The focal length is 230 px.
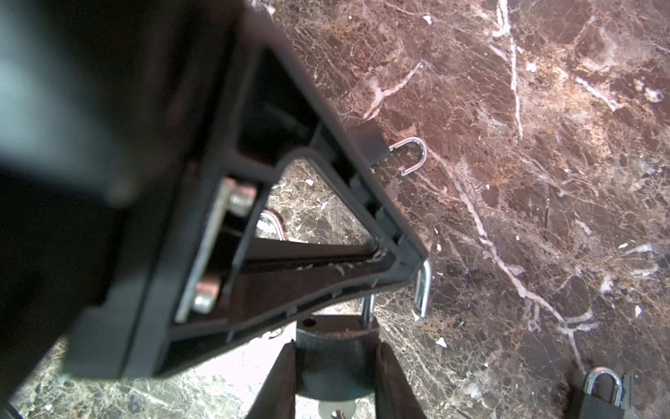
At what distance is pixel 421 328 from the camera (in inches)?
7.39

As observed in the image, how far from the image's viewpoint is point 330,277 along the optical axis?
0.071 metres

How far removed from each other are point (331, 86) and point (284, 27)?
66 millimetres

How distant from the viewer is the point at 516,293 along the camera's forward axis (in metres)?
0.191

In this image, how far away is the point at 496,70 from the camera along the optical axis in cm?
20.8

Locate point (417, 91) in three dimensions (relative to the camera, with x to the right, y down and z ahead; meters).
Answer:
(0.074, -0.103, 0.205)

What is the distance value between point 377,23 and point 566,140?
7.50 inches

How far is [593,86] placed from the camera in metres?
0.208

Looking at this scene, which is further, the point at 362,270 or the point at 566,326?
the point at 566,326

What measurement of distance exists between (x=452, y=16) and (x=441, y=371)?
286 mm

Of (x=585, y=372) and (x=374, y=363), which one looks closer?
(x=374, y=363)

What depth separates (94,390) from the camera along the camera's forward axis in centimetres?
18.0

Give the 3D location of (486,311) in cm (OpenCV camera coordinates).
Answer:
(12.5, 7.1, 19.0)

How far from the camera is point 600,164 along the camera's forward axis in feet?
0.663

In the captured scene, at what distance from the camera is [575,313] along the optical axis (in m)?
0.191

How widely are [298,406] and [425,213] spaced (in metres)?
0.168
